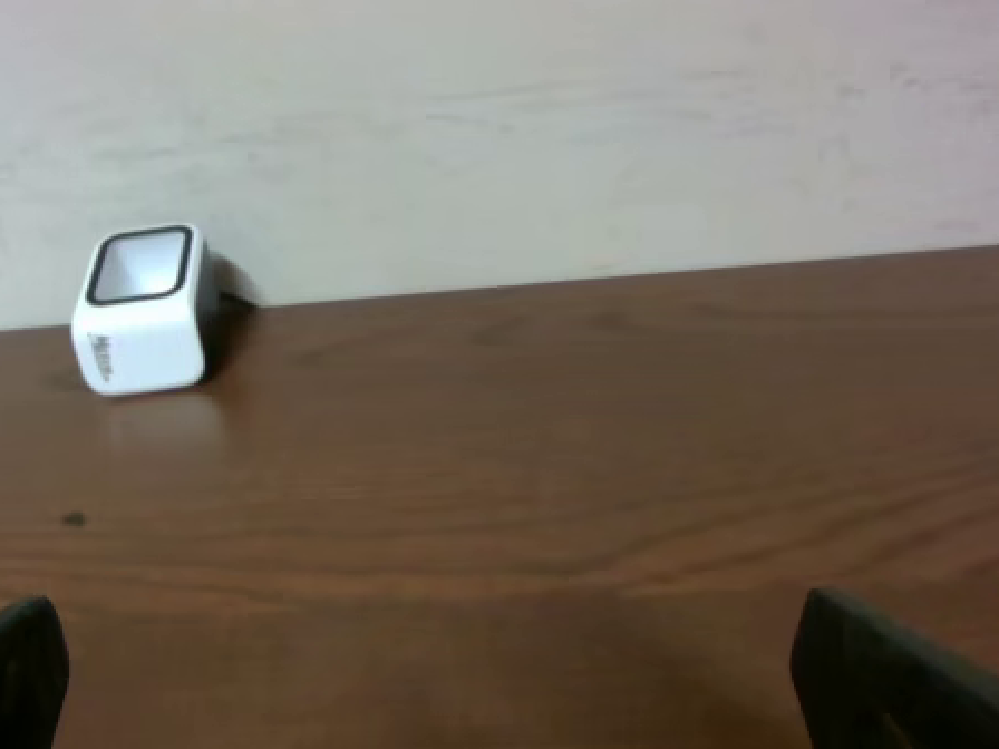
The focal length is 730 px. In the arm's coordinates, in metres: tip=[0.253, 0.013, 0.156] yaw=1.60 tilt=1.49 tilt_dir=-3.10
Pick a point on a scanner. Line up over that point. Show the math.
Scanner: at (141, 310)
Going straight down, the gripper lands: below the image
Offset right in the image: about -0.205 m
Offset up in the image: about 0.391 m
Image right, in the arm's axes = (cos(yaw), sin(yaw)) = (cos(1.60), sin(1.60)) = (-0.029, 1.000)
Image up, in the arm's axes = (-sin(yaw), cos(yaw)) = (-1.000, -0.029)
Move = offset right * image right + offset up * image up = -0.205 * (-0.029, 1.000) + 0.391 * (-1.000, -0.029) = (-0.385, -0.216) m
Goal = tip + move = (0.253, 0.013) + (-0.385, -0.216) = (-0.132, -0.203) m
Distance to move = sqrt((-0.385)^2 + (-0.216)^2) = 0.441 m
Lined up already (within 0.02 m)? 0.441 >= 0.02, so no
